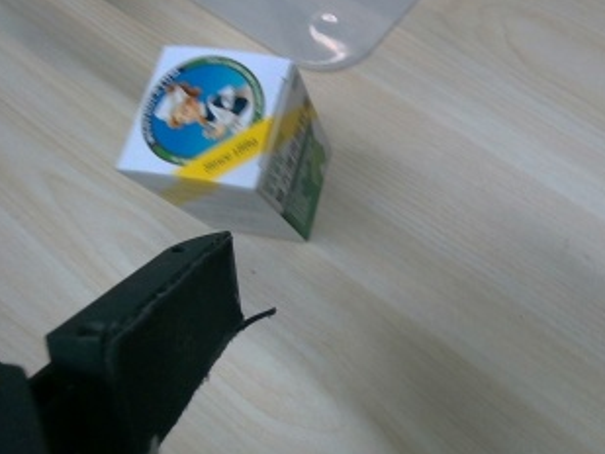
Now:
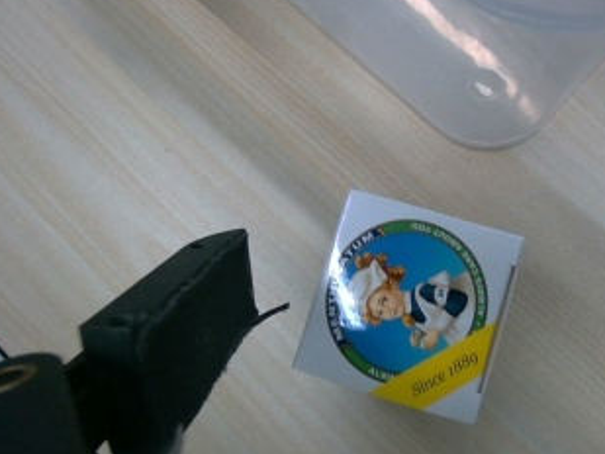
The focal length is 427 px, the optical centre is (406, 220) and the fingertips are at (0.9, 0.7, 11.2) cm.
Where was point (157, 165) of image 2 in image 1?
[58, 115]
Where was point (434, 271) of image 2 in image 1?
[221, 85]
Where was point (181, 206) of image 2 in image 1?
[87, 152]
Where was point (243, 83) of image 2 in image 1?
[132, 48]
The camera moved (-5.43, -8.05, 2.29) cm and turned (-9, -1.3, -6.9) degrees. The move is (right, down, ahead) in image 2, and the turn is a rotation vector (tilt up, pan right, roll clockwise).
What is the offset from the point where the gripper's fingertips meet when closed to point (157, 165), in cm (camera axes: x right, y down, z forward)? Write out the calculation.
In image 1: (58, 115)
Lens distortion: small
Without the rotation = (58, 115) rotated by (9, 1.3, 6.9) degrees = (73, 0)
Shift in y = 0 − 165 = -165 px
Pixels from centre = 0 − 220 = -220 px
Depth = (focal length × move down − pixels from centre × move ahead) ÷ shift = (427 × (-8.05) − (-220) × 2.29) ÷ (-165) = (-3437.35 − (-503.8)) ÷ (-165) = -2933.55 ÷ (-165) = 17.8 cm
Right of the camera = (x − centre x) × depth ÷ focal length = (157 − 406) × 17.8 ÷ 427 = -10.4 cm
Down from the camera = (y − centre y) × depth ÷ focal length = (165 − 220) × 17.8 ÷ 427 = -2.3 cm
Offset = (right, down, depth) − fingertips = (-10.4, -2.3, 17.8) − (0.9, 0.7, 11.2) = (-11.3, -3.0, 6.6) cm
Between the fingers? no
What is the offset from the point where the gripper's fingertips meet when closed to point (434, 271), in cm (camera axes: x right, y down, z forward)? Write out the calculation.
In image 1: (221, 85)
Lens distortion: small
Without the rotation = (221, 85) rotated by (9, 1.3, 6.9) degrees = (243, -14)
Shift in y = -14 − 271 = -285 px
Pixels from centre = -14 − 220 = -234 px
Depth = (focal length × move down − pixels from centre × move ahead) ÷ shift = (427 × (-8.05) − (-234) × 2.29) ÷ (-285) = (-3437.35 − (-535.86)) ÷ (-285) = -2901.49 ÷ (-285) = 10.2 cm
Right of the camera = (x − centre x) × depth ÷ focal length = (434 − 406) × 10.2 ÷ 427 = 0.7 cm
Down from the camera = (y − centre y) × depth ÷ focal length = (271 − 220) × 10.2 ÷ 427 = 1.2 cm
Offset = (right, down, depth) − fingertips = (0.7, 1.2, 10.2) − (0.9, 0.7, 11.2) = (-0.2, 0.5, -1.0) cm
Between the fingers? yes
